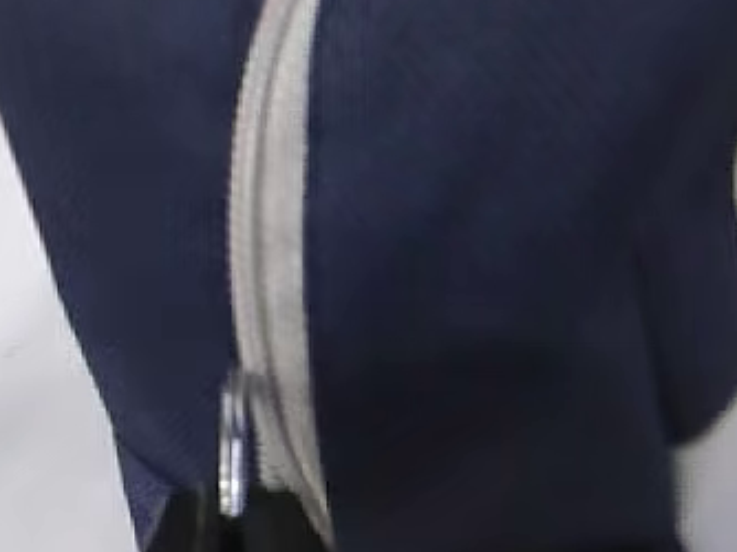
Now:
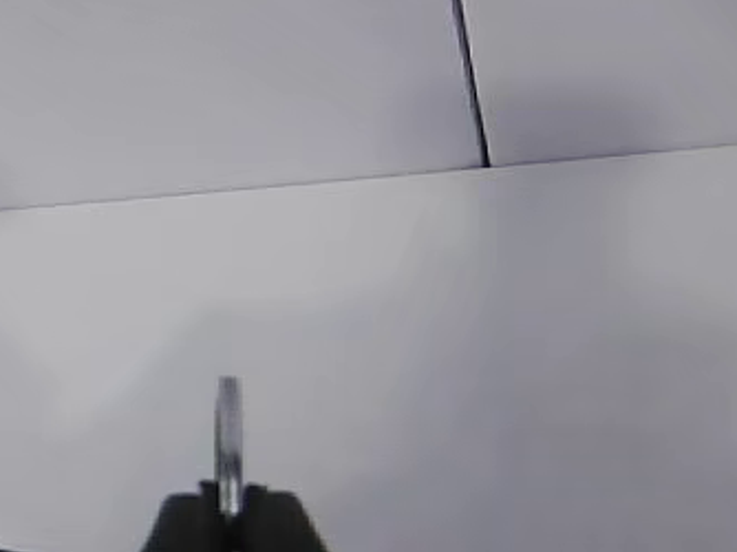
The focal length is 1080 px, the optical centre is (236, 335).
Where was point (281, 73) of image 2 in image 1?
out of view
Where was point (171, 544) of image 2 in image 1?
on the gripper
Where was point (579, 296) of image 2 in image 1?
out of view
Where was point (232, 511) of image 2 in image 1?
on the gripper
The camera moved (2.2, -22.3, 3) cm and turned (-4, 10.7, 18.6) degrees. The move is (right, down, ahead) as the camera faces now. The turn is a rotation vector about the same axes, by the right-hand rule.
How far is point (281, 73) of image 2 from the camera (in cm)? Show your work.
In image 1: out of view, so can't triangulate
Estimated depth ≈ 45.9 cm
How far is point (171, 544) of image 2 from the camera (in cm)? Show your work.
In image 1: it moves with the camera, so can't triangulate
Estimated depth ≈ 10.2 cm
